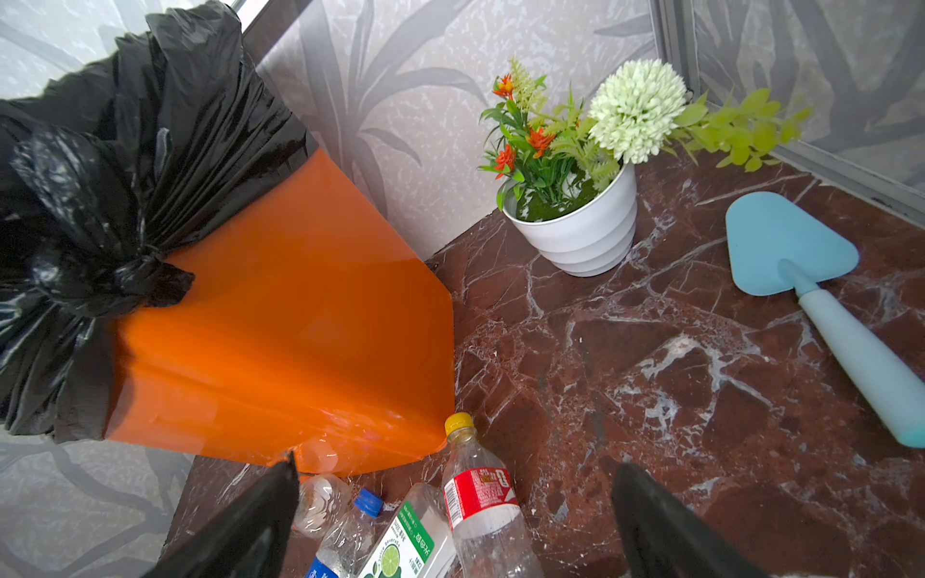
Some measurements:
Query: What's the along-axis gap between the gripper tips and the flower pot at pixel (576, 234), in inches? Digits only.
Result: 9.1
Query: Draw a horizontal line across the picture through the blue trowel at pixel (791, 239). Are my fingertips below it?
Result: yes
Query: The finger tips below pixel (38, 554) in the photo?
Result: no
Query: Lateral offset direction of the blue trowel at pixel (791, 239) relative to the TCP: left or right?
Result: right
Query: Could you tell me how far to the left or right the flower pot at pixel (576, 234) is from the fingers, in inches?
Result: 4.8 to the right
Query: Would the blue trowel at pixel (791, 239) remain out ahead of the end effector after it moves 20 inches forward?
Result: no
